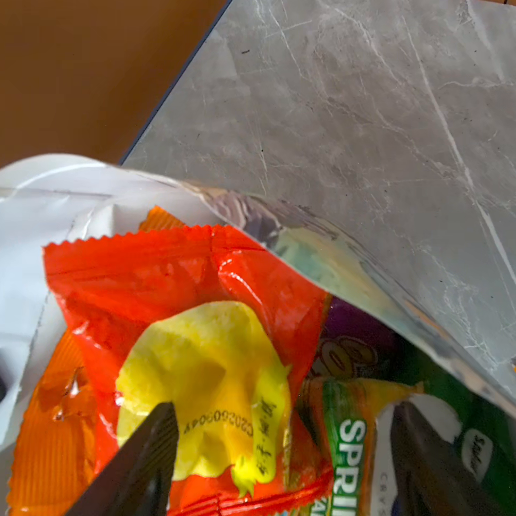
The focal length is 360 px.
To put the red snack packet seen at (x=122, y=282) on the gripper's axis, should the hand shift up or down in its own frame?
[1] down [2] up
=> 2
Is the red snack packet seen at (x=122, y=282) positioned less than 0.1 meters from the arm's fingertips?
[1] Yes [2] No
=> 1
